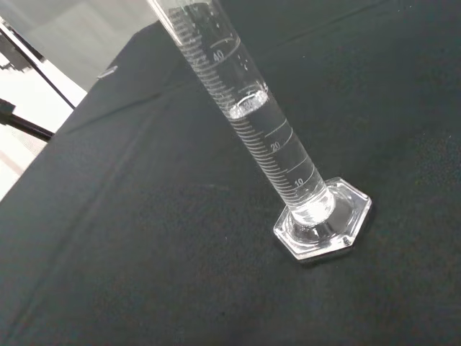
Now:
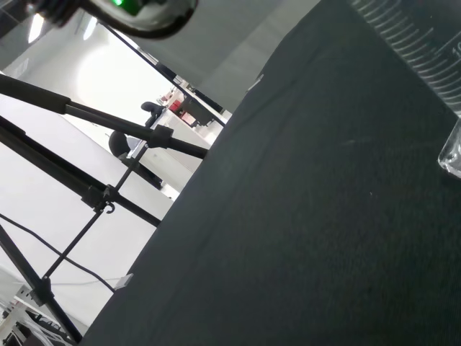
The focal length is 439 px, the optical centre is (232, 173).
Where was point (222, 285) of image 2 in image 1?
[90, 290]
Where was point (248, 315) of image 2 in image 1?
[122, 321]
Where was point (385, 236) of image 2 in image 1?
[235, 274]
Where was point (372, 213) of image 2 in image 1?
[226, 254]
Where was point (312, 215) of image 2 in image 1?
[178, 243]
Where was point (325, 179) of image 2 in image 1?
[189, 213]
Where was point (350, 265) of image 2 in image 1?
[209, 292]
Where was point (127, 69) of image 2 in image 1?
out of view
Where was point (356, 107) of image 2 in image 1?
[214, 153]
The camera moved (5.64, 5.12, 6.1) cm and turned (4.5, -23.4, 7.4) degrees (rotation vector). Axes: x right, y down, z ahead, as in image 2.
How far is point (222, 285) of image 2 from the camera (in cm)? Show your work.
Match in image 1: (90, 290)
Lens distortion: small
Without the rotation = (90, 290) rotated by (-4.5, 23.4, -7.4) degrees = (291, 329)
Disparity in x = 291 - 222 = 69 px
Pixels from centre = 291 - 232 = 59 px
Depth = (focal length · move right - pixels from centre · move ahead) / disparity = (439 · 5.64 - 59 · 6.1) / 69 = (2475.96 - 359.9) / 69 = 2116.06 / 69 = 30.7 cm
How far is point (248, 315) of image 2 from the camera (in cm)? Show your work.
Match in image 1: (122, 321)
Lens distortion: small
Without the rotation = (122, 321) rotated by (-4.5, 23.4, -7.4) degrees = (326, 361)
Disparity in x = 326 - 248 = 78 px
Pixels from centre = 326 - 232 = 94 px
Depth = (focal length · move right - pixels from centre · move ahead) / disparity = (439 · 5.64 - 94 · 6.1) / 78 = (2475.96 - 573.4) / 78 = 1902.56 / 78 = 24.4 cm
